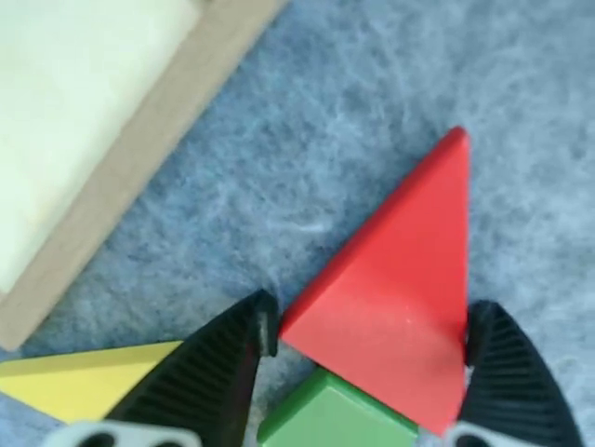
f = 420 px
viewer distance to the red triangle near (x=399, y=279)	10 centimeters
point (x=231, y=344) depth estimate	10 centimeters
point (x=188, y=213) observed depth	11 centimeters
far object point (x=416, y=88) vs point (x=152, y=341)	Point (x=152, y=341)
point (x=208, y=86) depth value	8 centimeters
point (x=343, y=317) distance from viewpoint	11 centimeters
